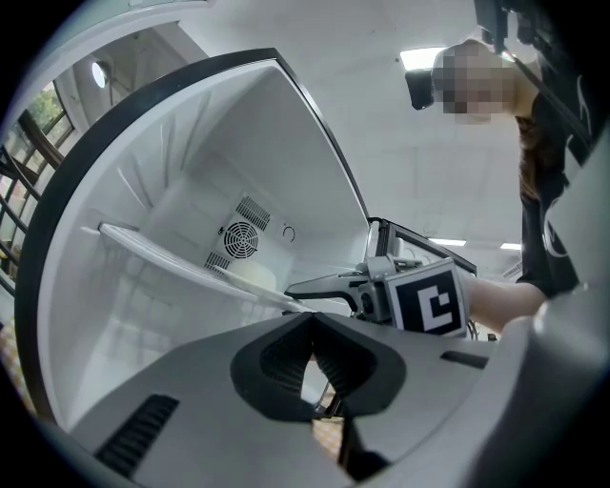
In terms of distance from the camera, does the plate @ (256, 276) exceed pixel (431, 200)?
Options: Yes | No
No
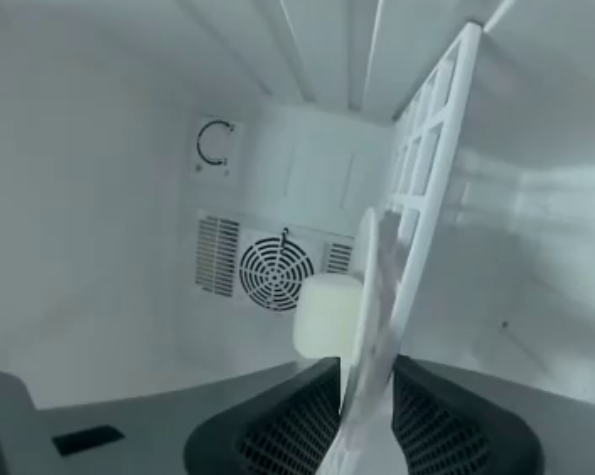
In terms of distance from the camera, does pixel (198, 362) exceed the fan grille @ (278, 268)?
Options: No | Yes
Yes
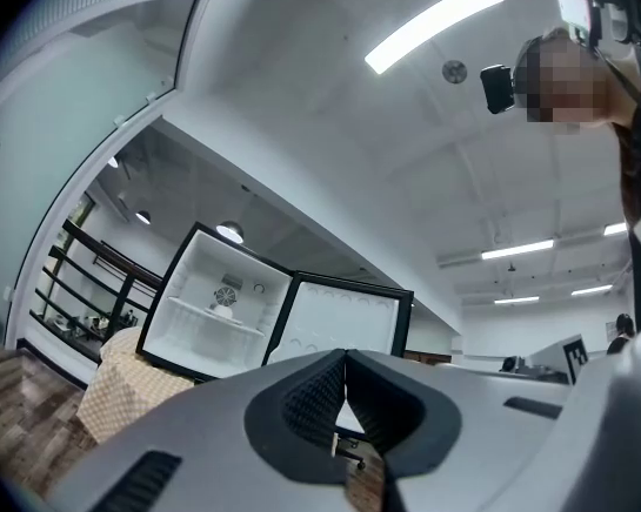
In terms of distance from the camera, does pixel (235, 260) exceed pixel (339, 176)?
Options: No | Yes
No
